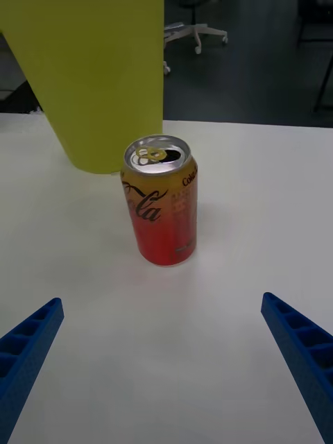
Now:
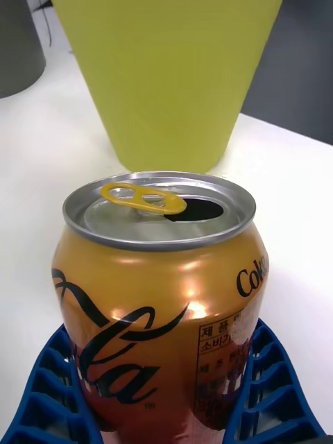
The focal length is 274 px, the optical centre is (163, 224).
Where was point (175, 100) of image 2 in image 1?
[111, 88]
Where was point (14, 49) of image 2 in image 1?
out of view
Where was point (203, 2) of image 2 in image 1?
[113, 8]
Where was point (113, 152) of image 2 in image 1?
[72, 166]
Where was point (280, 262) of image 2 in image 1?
[228, 199]
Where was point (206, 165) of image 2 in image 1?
hidden
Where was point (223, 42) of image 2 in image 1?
[133, 36]
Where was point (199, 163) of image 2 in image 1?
hidden
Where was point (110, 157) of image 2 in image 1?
[70, 169]
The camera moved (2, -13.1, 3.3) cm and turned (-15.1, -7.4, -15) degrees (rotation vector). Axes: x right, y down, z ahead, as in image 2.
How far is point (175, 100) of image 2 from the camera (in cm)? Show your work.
Match in image 1: (111, 88)
Lens distortion: small
With the camera's turn undone = (111, 88) rotated by (15.1, 7.4, 15) degrees = (194, -22)
Shift in y = -22 - 100 = -122 px
Pixels from centre = -22 - 224 = -246 px
Depth = (focal length * move down - pixels from centre * move ahead) / shift = (274 * (-13.1) - (-246) * 3.3) / (-122) = (-3589.4 - (-811.8)) / (-122) = -2777.6 / (-122) = 22.8 cm
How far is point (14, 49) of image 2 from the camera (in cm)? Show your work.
Match in image 1: out of view, so can't triangulate
Estimated depth ~ 38.8 cm
